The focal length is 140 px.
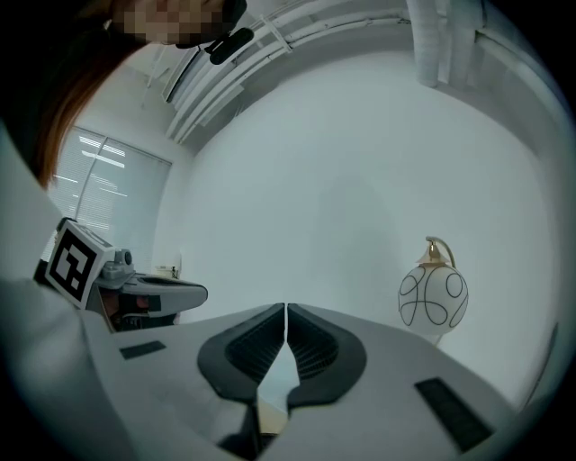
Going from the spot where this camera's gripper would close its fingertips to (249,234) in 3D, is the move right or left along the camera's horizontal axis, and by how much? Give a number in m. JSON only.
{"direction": "left", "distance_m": 0.196}

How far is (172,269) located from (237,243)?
112.4cm

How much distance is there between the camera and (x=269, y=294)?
1.879ft

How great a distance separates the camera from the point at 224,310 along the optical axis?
0.73m

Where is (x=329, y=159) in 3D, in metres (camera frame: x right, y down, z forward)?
(0.180, -0.317, 0.529)

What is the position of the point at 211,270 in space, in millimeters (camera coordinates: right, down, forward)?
(-527, 257, 854)

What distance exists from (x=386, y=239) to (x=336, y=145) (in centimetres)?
44.8

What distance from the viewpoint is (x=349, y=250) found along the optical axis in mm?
435

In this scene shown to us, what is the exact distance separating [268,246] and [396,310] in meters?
0.55

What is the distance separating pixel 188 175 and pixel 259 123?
4.827ft

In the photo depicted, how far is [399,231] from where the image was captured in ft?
1.17

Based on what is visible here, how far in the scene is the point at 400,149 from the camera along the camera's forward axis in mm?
376

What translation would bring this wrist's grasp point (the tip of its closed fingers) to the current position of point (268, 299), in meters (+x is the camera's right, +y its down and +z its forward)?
(-0.080, 0.242, 0.465)

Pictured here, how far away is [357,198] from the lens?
1.466 feet

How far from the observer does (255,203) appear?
28.54 inches

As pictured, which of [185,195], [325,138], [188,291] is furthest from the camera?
[185,195]

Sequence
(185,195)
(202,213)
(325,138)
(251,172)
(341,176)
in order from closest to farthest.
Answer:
(341,176)
(325,138)
(251,172)
(202,213)
(185,195)

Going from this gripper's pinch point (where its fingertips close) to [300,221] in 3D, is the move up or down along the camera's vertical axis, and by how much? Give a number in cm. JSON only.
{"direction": "up", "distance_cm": 10.5}

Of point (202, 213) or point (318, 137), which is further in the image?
point (202, 213)

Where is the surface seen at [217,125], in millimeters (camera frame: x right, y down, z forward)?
(-1007, -1540, 1507)

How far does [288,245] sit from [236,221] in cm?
40.4

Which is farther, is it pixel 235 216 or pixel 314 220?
pixel 235 216

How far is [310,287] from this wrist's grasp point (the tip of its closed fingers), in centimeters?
41.6

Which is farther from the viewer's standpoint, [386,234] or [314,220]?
[314,220]

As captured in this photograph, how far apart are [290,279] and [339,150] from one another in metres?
0.58

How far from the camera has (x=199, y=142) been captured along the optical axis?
176.0 cm

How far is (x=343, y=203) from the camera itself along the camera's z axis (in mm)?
473
